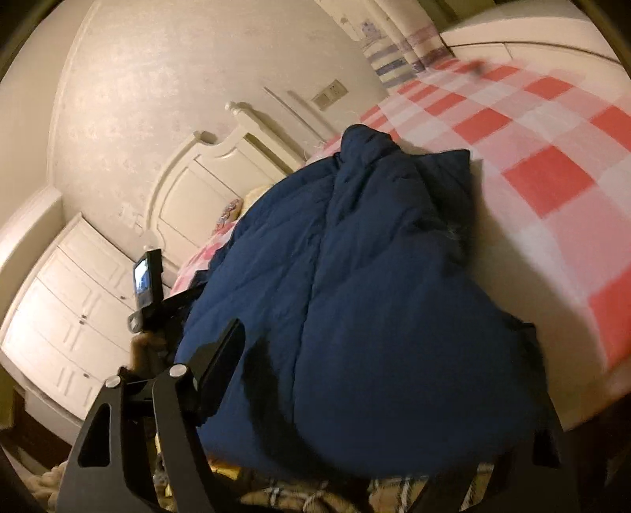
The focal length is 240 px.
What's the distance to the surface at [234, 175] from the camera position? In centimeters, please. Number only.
127.1
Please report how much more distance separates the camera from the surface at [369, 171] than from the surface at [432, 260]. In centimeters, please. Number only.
6.4
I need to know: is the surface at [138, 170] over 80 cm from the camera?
yes
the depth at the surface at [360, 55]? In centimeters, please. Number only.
81.8
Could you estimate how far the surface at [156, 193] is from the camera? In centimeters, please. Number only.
134.3
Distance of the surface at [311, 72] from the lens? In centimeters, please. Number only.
89.9
